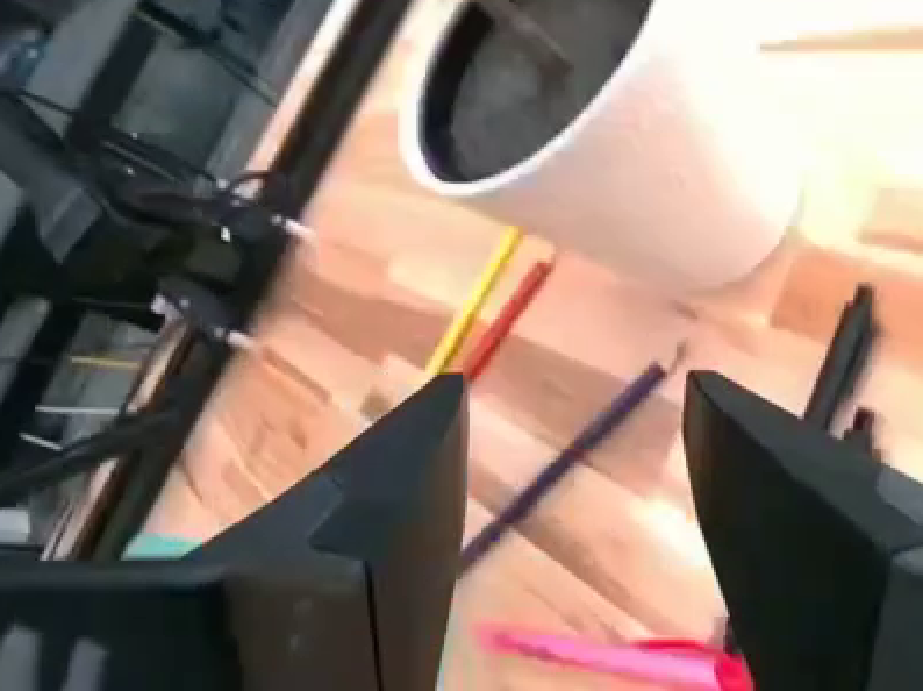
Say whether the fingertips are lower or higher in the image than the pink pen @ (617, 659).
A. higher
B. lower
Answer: A. higher
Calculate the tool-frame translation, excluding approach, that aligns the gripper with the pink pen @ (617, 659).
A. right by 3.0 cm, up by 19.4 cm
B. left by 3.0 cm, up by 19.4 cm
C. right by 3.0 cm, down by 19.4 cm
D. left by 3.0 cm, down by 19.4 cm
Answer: C. right by 3.0 cm, down by 19.4 cm
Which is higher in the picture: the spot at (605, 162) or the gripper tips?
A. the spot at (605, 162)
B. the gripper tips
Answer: A. the spot at (605, 162)
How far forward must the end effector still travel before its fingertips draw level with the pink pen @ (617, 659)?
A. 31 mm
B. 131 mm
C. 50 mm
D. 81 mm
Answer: B. 131 mm
